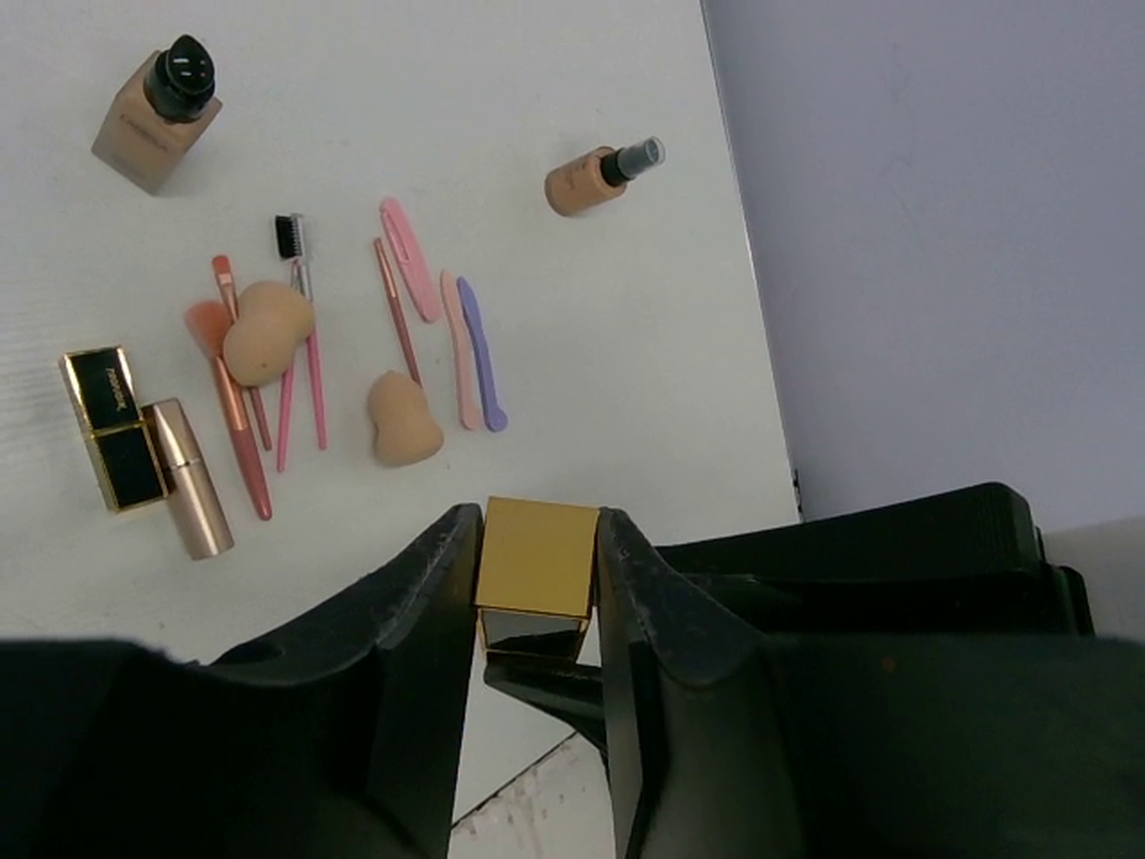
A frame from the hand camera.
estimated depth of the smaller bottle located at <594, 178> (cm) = 48.4
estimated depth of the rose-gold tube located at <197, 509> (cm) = 33.6
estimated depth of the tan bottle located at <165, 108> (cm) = 28.0
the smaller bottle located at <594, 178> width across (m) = 0.032
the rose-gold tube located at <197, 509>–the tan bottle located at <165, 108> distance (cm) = 17.8
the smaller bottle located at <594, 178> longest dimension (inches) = 3.7
